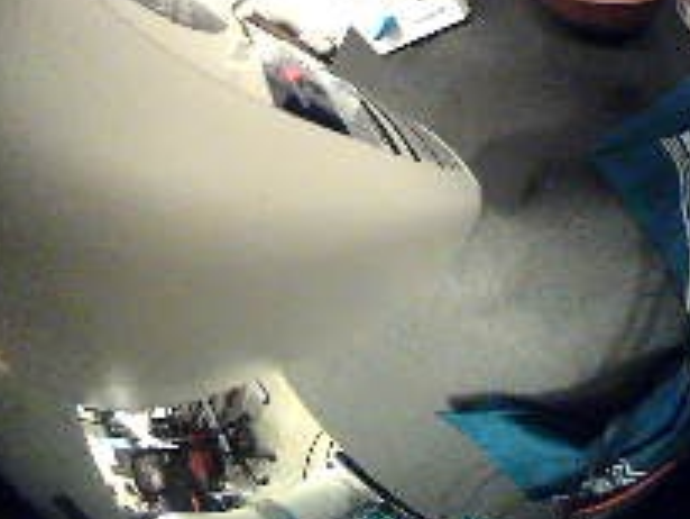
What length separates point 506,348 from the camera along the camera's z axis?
22.4 cm

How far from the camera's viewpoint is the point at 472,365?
0.807 ft

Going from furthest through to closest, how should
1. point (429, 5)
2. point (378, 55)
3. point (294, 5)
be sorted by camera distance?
point (294, 5), point (378, 55), point (429, 5)

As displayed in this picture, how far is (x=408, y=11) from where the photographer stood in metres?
0.22

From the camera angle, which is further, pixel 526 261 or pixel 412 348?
pixel 412 348

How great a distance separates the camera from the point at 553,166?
7.35 inches

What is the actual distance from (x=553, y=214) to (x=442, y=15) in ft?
0.94

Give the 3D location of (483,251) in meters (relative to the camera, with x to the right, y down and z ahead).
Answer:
(0.136, 0.000, 0.241)

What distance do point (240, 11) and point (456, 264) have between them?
1.28 m

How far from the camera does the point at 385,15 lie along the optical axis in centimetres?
22.8

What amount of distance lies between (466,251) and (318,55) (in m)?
1.07

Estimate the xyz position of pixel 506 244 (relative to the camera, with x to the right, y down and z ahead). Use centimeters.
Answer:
(15.4, -0.3, 22.5)

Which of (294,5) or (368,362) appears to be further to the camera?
(294,5)

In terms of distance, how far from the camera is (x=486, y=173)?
23.4 cm

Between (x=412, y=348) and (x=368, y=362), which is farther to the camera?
(x=368, y=362)

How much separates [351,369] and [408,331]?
0.10m

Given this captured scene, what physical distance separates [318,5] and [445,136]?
85.8cm

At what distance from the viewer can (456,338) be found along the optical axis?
10.20 inches

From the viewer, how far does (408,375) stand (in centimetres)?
29.3

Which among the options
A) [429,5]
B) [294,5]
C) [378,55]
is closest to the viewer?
[429,5]

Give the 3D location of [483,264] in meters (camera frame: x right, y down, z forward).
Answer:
(0.135, 0.013, 0.242)

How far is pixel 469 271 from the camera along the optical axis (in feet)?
0.82

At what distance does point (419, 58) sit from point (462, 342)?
369mm
